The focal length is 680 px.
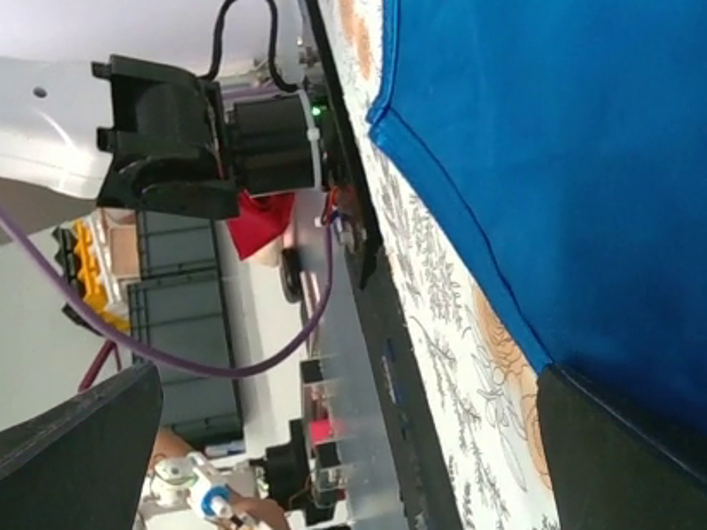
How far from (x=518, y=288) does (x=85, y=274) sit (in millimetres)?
2715

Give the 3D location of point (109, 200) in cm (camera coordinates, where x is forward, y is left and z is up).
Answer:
(40.1, 14.4, 3.8)

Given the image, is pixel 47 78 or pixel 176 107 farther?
pixel 176 107

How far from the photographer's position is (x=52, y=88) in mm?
360

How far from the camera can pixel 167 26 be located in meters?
0.72

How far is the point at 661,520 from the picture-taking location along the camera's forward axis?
0.09 m

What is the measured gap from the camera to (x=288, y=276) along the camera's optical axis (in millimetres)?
911

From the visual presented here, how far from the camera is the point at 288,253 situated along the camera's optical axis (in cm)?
91.6

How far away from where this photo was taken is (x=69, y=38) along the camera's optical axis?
70.9 centimetres

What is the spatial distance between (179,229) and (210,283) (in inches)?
10.17

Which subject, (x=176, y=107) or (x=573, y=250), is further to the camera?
(x=176, y=107)

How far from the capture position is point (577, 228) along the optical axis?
142 millimetres

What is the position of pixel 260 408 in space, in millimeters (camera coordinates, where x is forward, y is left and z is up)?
(2363, 327, -506)

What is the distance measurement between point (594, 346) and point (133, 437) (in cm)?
9.5

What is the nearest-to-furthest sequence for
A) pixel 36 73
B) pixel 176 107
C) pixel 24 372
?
pixel 36 73 < pixel 176 107 < pixel 24 372

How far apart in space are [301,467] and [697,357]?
1011 mm

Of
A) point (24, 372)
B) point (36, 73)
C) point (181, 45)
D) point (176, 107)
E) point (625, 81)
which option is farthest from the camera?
point (24, 372)

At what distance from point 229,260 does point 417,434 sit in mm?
2306

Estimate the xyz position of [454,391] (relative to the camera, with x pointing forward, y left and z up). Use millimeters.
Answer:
(259, -39, -49)

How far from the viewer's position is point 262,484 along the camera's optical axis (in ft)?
3.51

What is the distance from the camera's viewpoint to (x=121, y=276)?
2524 mm
